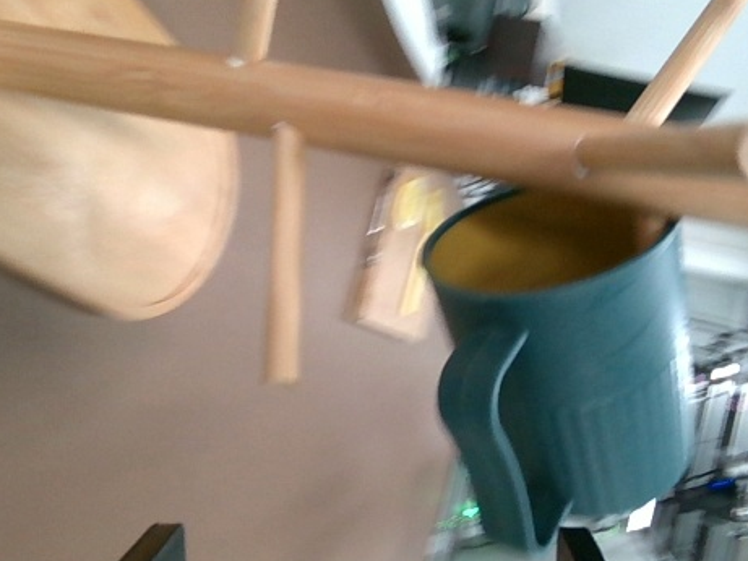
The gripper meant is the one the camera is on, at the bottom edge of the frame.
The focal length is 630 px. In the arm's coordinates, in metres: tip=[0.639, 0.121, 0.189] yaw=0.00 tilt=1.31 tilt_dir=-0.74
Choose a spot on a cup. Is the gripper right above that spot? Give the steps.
Cup: at (565, 375)
Spot straight below the gripper: left of the image
Gap right in the image ≈ 0.058 m
Gap up in the image ≈ 0.013 m
Image right, in the arm's axes = (cos(yaw), sin(yaw)) = (cos(0.00), sin(0.00)) = (1.000, 0.000)
Image up, in the arm's axes = (-sin(yaw), cos(yaw)) = (0.000, 1.000)
Move = gap right × image right + gap up × image up = 0.058 × (1.000, 0.000) + 0.013 × (0.000, 1.000) = (0.058, 0.013) m
New position = tip + move = (0.639, 0.121) + (0.058, 0.013) = (0.697, 0.134) m
Distance to move = √(0.058² + 0.013²) = 0.059 m
Lined up (within 0.02 m)? 0.059 ≥ 0.02, so no
